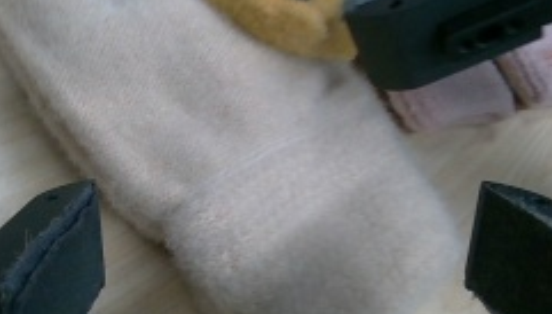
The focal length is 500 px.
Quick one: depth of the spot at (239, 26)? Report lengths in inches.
5.2 in

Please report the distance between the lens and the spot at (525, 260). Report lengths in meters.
0.086 m

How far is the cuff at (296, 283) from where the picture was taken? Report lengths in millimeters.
113 mm

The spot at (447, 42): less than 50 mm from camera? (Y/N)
N

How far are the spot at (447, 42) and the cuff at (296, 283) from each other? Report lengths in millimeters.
63 mm

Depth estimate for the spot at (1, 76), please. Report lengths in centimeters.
13.0 cm

